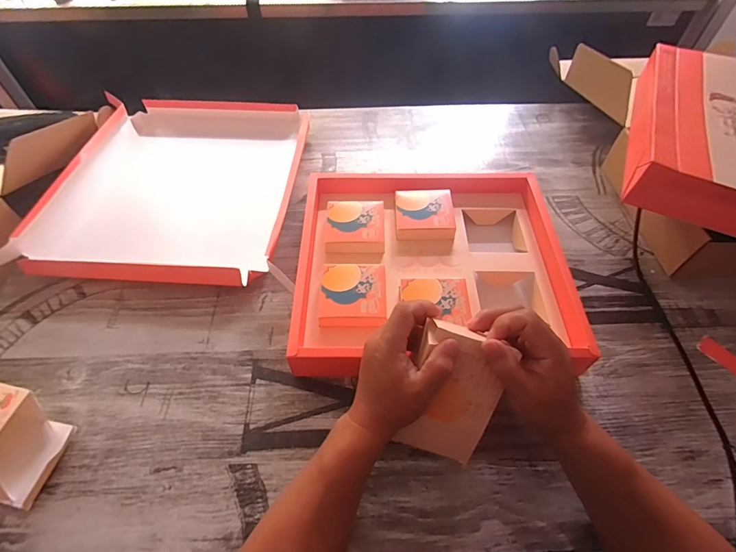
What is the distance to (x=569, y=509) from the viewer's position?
41.5 centimetres

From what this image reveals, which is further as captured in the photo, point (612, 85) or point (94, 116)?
point (94, 116)

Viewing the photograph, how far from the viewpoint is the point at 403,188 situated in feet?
2.107

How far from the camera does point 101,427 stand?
0.465 m

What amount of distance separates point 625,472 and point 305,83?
1516 mm

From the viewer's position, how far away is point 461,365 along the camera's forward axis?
38.2cm

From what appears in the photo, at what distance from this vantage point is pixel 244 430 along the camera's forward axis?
0.464 m

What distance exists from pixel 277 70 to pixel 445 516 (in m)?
1.524

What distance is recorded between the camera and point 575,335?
18.97 inches

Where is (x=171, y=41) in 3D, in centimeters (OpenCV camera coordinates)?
(-68.5, -81.8, 138.1)

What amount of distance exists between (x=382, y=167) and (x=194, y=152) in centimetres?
36.7

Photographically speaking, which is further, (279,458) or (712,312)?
(712,312)

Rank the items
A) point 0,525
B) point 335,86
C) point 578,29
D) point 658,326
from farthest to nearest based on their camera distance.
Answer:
point 335,86 > point 578,29 > point 658,326 > point 0,525

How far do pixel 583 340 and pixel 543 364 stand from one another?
0.469 ft

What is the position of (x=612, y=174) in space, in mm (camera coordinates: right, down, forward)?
(434, -181, 703)

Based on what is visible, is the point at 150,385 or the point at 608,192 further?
the point at 608,192

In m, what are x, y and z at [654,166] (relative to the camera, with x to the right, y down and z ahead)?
(0.363, -0.139, 0.502)

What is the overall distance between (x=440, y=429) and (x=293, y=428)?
173 millimetres

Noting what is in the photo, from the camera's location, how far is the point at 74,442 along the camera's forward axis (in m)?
0.454

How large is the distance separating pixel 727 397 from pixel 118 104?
43.83 inches

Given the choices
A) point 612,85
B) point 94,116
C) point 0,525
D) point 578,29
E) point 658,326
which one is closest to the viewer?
point 0,525

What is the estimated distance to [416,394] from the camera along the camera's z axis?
1.171 feet

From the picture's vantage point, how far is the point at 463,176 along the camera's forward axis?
655mm
